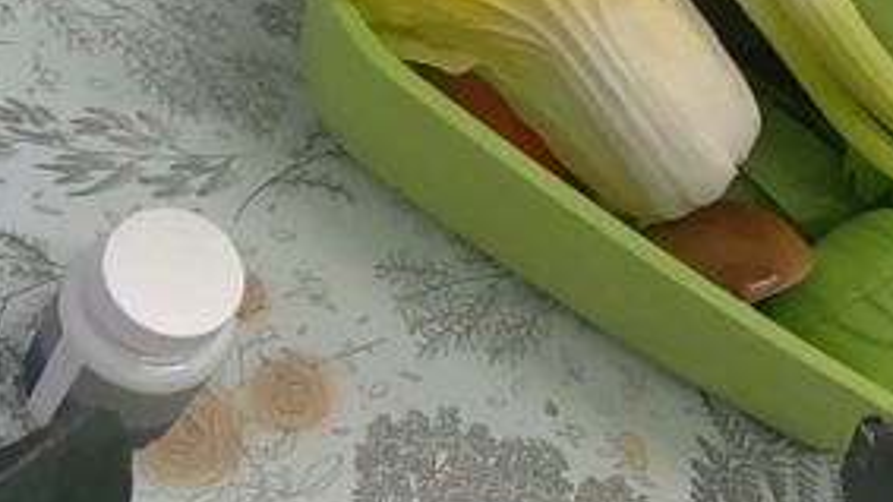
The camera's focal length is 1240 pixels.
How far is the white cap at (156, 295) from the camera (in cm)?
34.1
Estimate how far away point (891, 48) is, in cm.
48.8
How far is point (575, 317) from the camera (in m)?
0.51
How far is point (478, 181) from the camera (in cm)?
43.4
